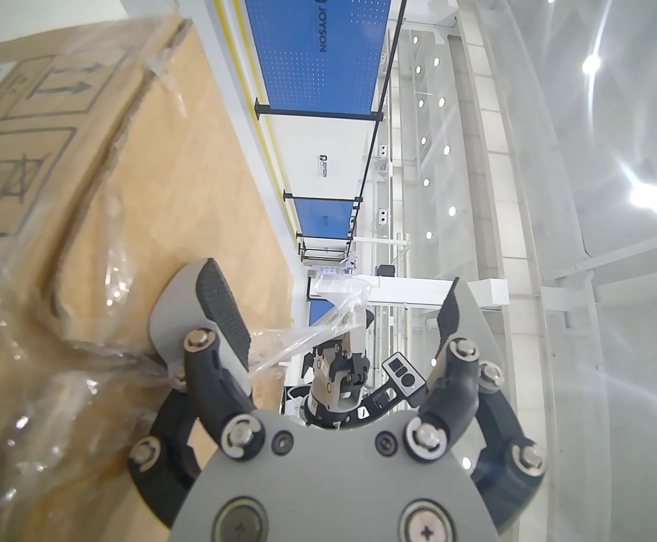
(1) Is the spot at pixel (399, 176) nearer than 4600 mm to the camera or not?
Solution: No.
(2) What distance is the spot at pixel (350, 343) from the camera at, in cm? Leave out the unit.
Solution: 26.5
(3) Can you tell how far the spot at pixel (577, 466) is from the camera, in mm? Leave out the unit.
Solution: 3530
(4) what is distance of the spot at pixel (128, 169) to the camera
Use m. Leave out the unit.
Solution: 0.068
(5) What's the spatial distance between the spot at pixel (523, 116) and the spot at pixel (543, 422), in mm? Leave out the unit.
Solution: 5919
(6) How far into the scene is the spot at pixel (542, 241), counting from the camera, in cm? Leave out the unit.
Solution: 448.9
